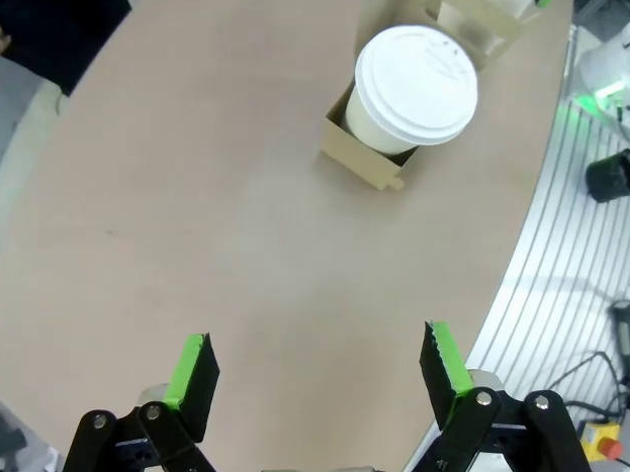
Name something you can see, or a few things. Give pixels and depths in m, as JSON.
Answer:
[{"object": "carrier", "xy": [369, 162], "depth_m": 0.337}]

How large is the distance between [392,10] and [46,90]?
72.76 inches

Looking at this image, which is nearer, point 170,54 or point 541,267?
point 170,54

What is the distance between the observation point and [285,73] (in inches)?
16.42

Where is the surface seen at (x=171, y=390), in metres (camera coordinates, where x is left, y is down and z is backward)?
(0.046, 0.050, -0.105)

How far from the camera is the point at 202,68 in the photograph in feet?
1.368

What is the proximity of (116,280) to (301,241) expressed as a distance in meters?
0.226

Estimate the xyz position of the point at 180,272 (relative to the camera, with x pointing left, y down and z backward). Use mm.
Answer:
(151, 41, -393)

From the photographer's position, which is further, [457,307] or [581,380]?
[581,380]

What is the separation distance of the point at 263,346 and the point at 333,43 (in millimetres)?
375

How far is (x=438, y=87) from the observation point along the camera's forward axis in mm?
225

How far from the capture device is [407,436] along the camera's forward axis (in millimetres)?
377

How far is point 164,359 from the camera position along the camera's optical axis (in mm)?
383

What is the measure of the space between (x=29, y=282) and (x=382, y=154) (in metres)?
0.470

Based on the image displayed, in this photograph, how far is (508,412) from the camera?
0.278 feet

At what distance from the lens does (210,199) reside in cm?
40.1

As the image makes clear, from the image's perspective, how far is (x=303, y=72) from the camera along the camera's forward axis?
0.418m
